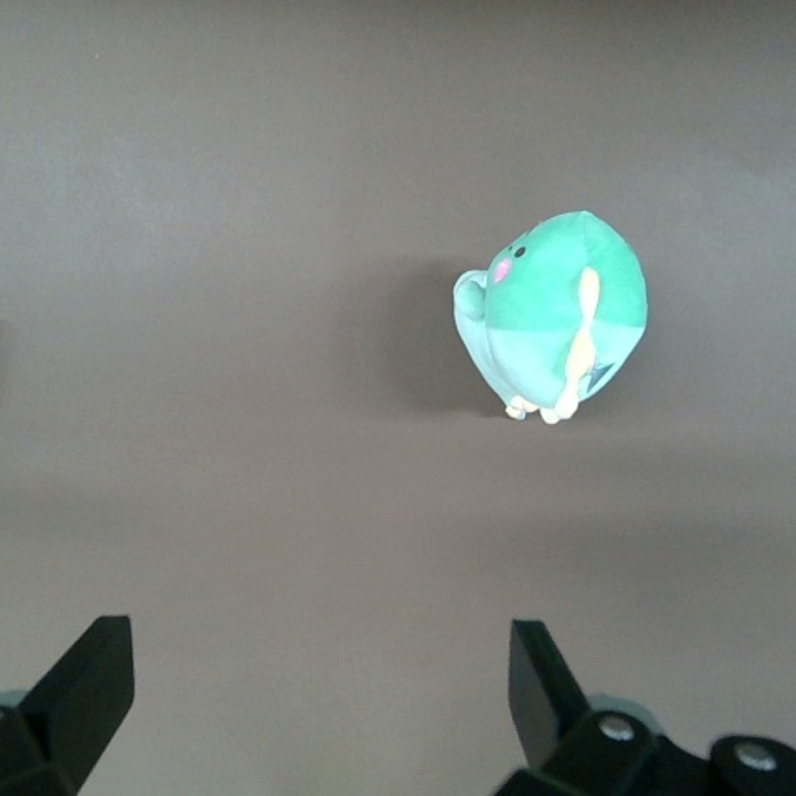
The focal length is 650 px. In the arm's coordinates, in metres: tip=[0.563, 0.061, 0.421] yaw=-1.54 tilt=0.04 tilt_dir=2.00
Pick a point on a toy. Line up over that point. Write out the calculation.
Toy: pixel (552, 319)
Spot straight below the gripper: (372, 405)
Gap right in the picture ≈ 0.116 m
Gap up in the picture ≈ 0.077 m
Picture right, in the arm's axes = (cos(yaw), sin(yaw)) = (cos(-1.54), sin(-1.54)) = (0.031, -1.000)
Picture up, in the arm's axes = (-sin(yaw), cos(yaw)) = (1.000, 0.031)
Move = gap right × picture right + gap up × picture up = 0.116 × (0.031, -1.000) + 0.077 × (1.000, 0.031) = (0.081, -0.114) m
Target = tip + move = (0.563, 0.061) + (0.081, -0.114) = (0.644, -0.053) m
Length of the move = √(0.081² + (-0.114)²) = 0.140 m
Lined up before moving (within 0.02 m)? 0.140 ≥ 0.02, so no
